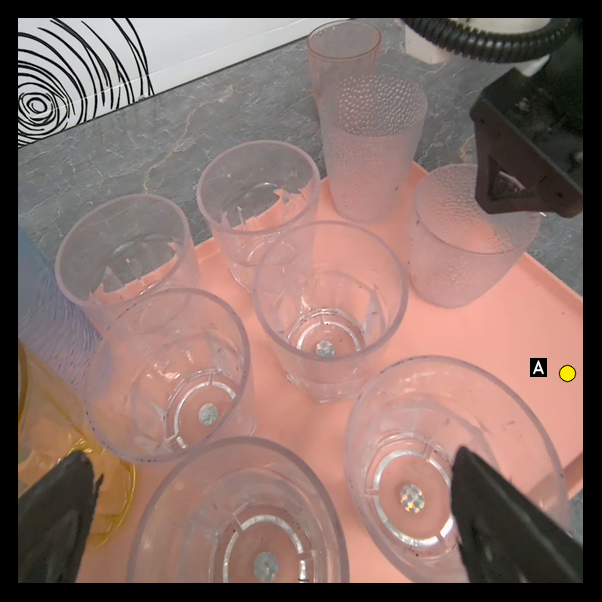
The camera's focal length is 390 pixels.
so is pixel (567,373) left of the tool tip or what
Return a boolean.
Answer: False
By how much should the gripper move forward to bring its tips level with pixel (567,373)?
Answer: Something like 0.131m.
